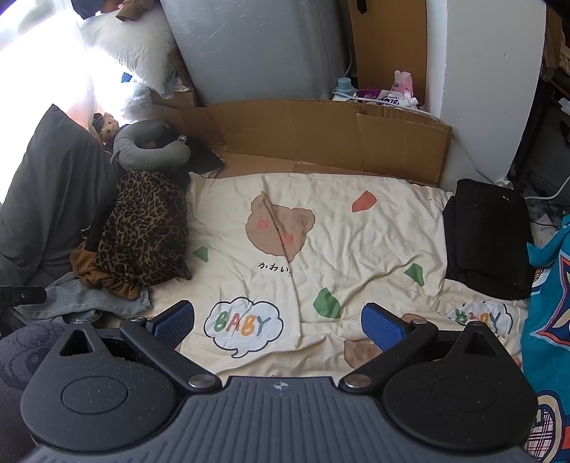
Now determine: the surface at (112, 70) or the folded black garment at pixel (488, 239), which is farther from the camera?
I'd go with the surface at (112, 70).
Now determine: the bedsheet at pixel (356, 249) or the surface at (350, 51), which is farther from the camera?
I'd go with the surface at (350, 51).
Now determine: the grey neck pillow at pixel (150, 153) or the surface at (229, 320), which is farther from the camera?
I'd go with the grey neck pillow at pixel (150, 153).
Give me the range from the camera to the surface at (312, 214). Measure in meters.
0.688 m from the camera.
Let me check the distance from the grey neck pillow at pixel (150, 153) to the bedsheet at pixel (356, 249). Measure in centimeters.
Around 68.2 cm, point to point.
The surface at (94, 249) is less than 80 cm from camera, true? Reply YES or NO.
YES
